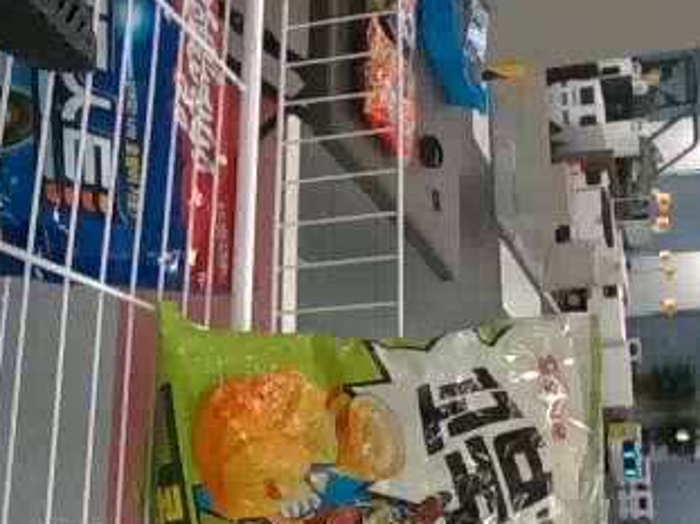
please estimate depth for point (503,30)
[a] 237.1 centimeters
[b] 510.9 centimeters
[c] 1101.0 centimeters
[a] 237.1 centimeters
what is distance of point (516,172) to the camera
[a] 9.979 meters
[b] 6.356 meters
[b] 6.356 meters
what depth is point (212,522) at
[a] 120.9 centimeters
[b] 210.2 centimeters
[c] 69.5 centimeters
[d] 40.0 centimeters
[d] 40.0 centimeters
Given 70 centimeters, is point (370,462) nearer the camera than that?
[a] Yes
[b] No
[a] Yes
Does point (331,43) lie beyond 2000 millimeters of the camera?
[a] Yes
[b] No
[b] No
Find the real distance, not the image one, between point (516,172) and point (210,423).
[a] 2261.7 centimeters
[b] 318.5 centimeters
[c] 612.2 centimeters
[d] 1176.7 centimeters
[c] 612.2 centimeters
